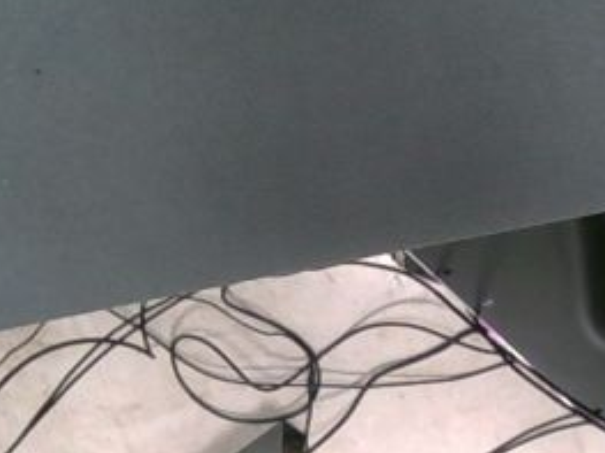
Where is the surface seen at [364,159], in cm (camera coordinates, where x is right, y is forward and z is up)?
(1.5, 21.3, 1.5)

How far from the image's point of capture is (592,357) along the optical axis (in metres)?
0.95

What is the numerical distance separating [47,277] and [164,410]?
4.077ft

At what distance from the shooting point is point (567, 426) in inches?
56.88

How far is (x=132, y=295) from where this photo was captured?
0.23 m

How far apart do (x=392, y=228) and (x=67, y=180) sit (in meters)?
0.08

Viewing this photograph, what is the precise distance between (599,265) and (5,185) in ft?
2.52

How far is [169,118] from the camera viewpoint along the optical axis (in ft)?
0.68

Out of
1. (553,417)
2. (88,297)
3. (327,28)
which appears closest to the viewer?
(327,28)

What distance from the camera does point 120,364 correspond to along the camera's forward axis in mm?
1380

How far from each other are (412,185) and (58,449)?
137.4 cm

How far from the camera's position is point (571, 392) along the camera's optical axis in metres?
0.97

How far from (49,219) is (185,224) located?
32 mm

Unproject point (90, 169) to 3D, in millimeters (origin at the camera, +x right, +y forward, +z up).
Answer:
(-48, 214, 13)

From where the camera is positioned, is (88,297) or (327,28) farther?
(88,297)

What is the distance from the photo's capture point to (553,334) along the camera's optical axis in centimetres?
93.4

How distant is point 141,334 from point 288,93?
1.18 m

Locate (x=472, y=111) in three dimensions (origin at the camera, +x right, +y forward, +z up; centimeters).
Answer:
(3.9, 20.7, 2.6)

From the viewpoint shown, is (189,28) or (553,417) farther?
(553,417)

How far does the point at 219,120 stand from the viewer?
0.21 m

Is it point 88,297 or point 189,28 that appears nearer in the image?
point 189,28

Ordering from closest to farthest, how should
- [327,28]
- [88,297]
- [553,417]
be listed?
[327,28]
[88,297]
[553,417]

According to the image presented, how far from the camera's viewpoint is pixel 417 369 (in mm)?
1388
